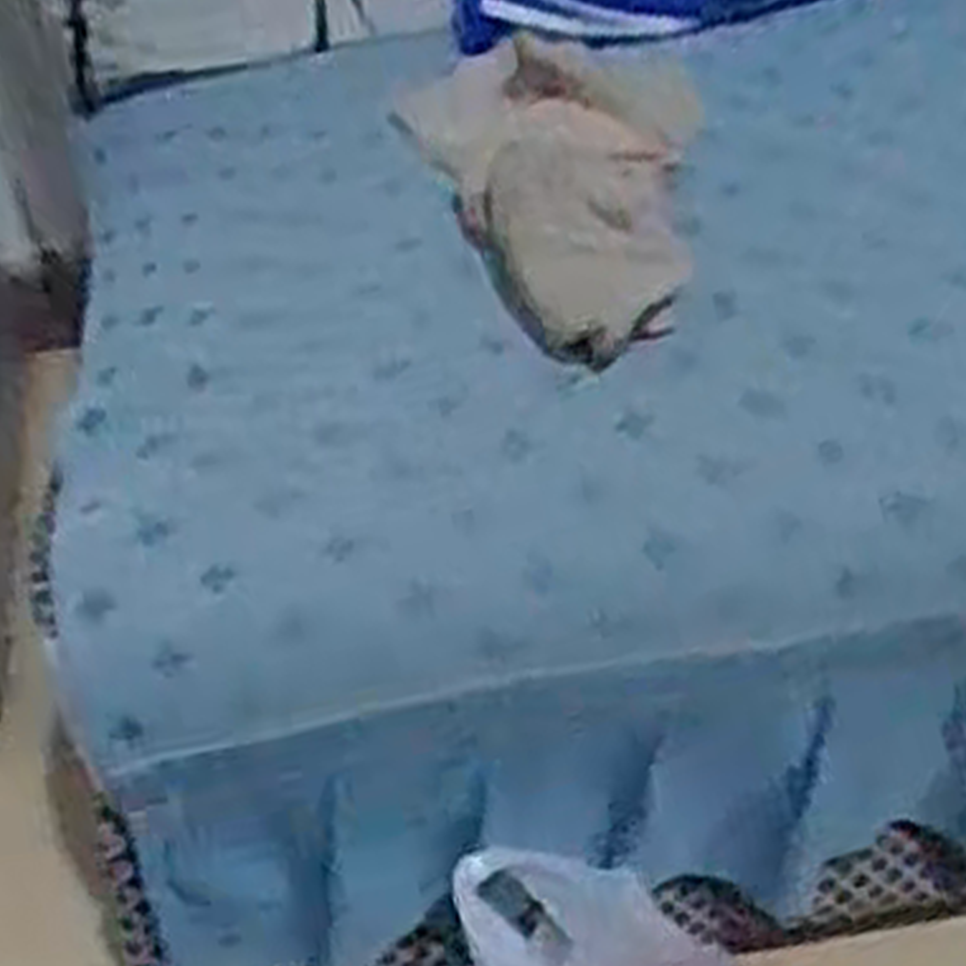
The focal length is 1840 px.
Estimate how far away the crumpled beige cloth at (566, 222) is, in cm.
102.4
